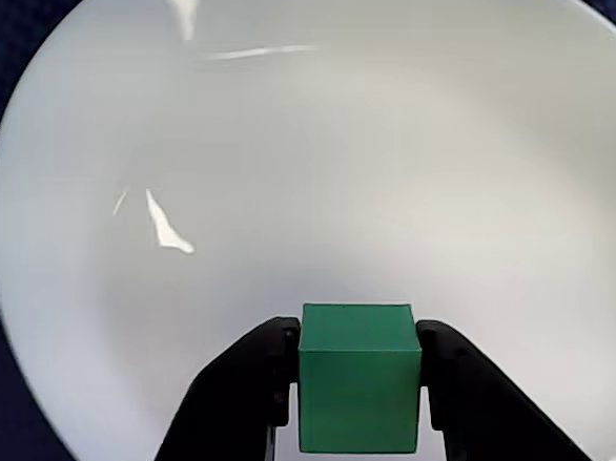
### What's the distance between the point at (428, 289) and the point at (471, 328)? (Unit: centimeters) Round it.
about 2 cm

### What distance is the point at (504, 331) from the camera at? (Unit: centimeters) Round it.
about 19 cm

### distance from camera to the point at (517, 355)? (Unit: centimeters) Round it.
about 19 cm

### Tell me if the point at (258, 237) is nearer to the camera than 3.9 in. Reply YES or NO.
NO

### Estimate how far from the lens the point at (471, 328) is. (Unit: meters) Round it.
about 0.19 m

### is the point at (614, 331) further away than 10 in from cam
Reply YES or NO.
NO

